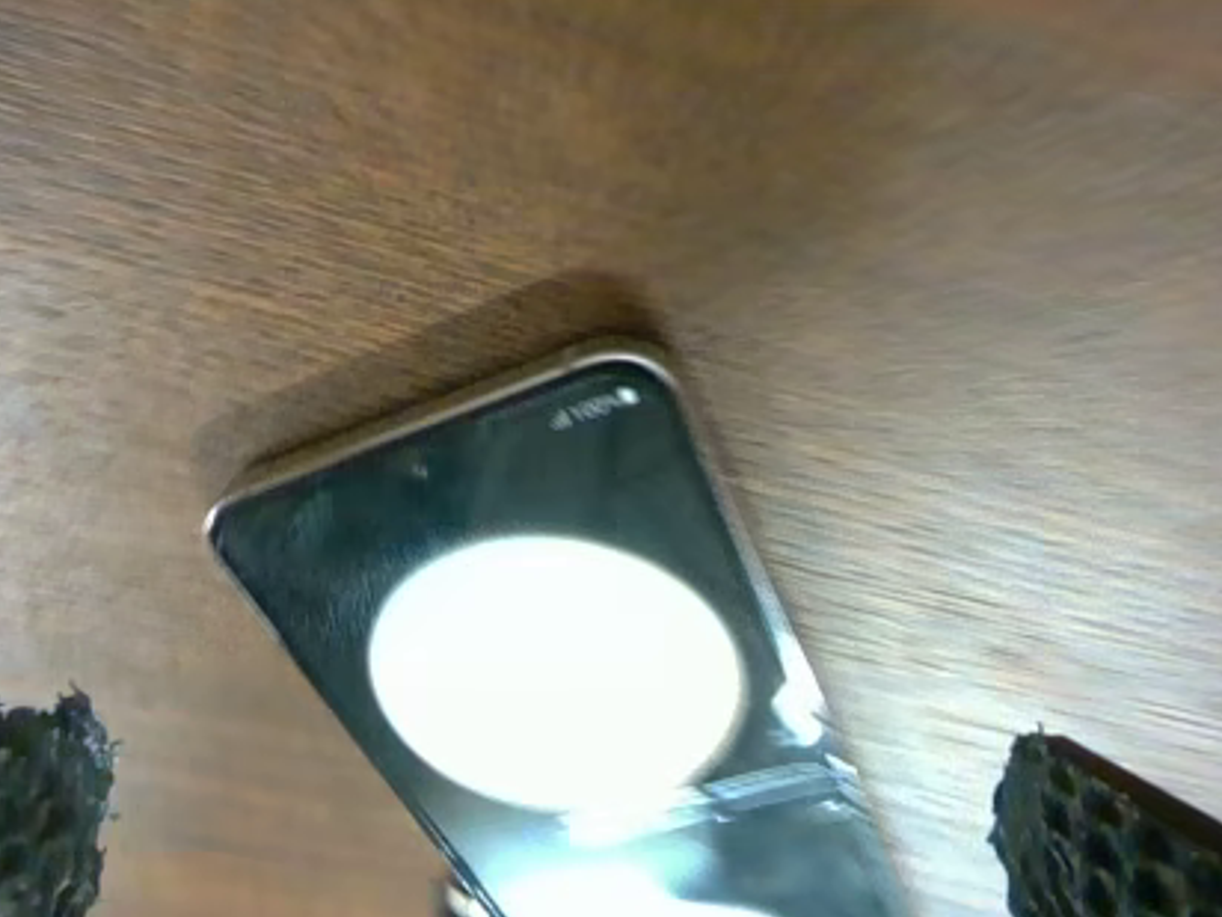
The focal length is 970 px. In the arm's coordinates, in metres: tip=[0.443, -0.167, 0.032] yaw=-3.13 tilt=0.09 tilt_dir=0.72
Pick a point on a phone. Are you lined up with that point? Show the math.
Phone: pixel (487, 556)
Spot straight below the gripper: (584, 553)
Offset right in the picture ≈ -0.013 m
Offset up in the picture ≈ -0.001 m
Picture right, in the arm's axes = (cos(yaw), sin(yaw)) = (cos(-3.13), sin(-3.13)) = (-1.000, -0.012)
Picture up, in the arm's axes = (-sin(yaw), cos(yaw)) = (0.012, -1.000)
Move = offset right * picture right + offset up * picture up = -0.013 * (-1.000, -0.012) + (-0.001) * (0.012, -1.000) = (0.013, 0.001) m
Goal = tip + move = (0.443, -0.167) + (0.013, 0.001) = (0.456, -0.166) m
Length of the move = sqrt(0.013^2 + 0.001^2) = 0.013 m
Lined up (within 0.02 m)? 0.013 < 0.02, so yes
